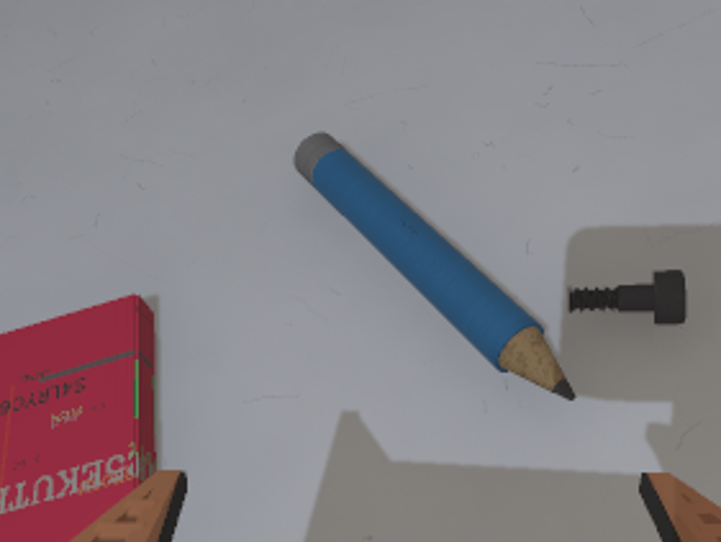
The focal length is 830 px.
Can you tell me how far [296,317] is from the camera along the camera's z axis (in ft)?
0.89

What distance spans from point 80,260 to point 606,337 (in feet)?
0.63

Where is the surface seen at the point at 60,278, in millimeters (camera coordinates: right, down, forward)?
(-110, 3, 309)

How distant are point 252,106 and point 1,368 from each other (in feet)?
0.46

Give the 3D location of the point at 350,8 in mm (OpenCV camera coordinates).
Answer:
(-4, -114, 364)

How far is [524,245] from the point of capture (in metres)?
0.26

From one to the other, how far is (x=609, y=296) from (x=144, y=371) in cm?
14.4

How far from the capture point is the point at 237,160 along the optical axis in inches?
12.73

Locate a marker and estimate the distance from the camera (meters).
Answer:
(432, 265), 0.247 meters

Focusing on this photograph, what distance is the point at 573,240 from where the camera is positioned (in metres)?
0.26

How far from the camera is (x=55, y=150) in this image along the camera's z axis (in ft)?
1.17

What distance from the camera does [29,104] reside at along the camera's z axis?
382 millimetres

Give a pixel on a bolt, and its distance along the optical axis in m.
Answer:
(637, 296), 0.229 m

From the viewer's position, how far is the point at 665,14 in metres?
0.31

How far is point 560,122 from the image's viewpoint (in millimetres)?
292
